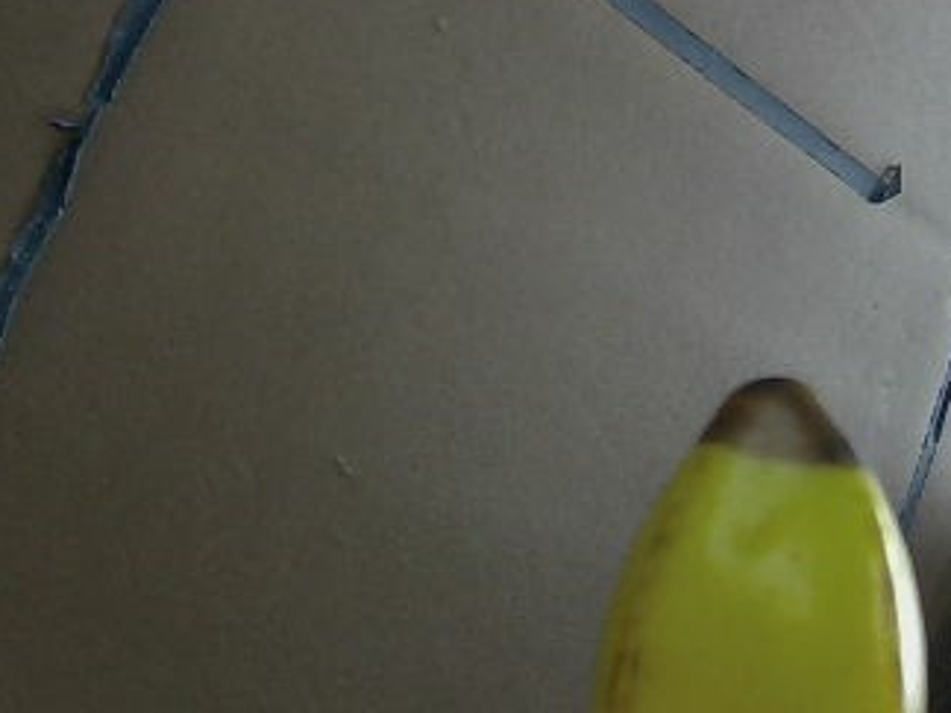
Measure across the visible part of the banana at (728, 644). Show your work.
Real span ~ 3.0 cm
Opposite edges: (608, 632), (923, 664)
Span in pixels = sqrt((923 - 608)**2 + (664 - 632)**2) = 317 px
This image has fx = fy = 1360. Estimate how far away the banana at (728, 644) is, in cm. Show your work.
Depth = focal length * real span / span in pixels = 1360 * 3.0 / 317 = 12.9 cm
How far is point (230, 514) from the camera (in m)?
0.354
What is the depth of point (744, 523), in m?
0.134
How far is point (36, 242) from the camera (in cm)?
31.2
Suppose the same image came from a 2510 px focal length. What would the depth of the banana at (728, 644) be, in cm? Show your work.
Depth = focal length * real span / span in pixels = 2510 * 3.0 / 317 = 23.8 cm
